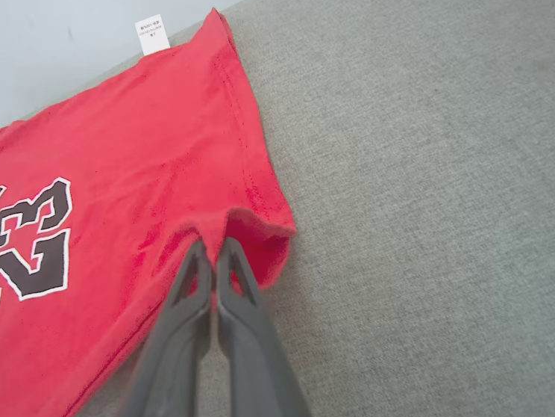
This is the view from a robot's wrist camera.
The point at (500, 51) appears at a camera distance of 23.1 cm.
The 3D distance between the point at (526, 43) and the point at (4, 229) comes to 36.3 cm.
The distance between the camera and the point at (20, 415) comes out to 16.7 cm.
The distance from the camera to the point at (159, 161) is 24.1 cm.
